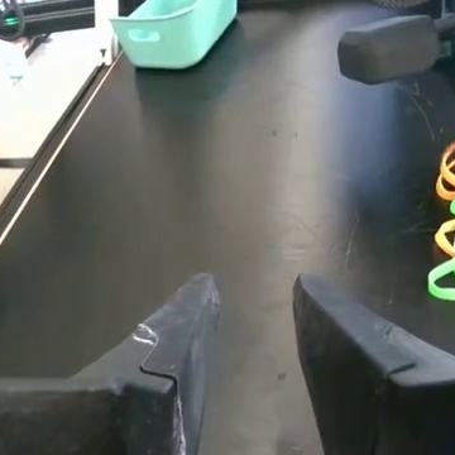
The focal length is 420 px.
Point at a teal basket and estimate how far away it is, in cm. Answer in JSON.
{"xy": [168, 33], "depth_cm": 39.6}
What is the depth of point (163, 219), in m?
0.290
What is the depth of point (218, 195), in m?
0.297
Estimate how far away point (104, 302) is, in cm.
25.2
